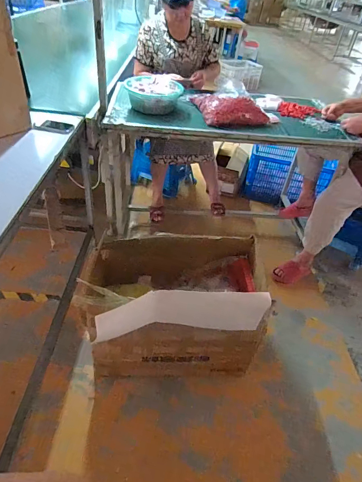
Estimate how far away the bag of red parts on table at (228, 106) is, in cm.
156.9
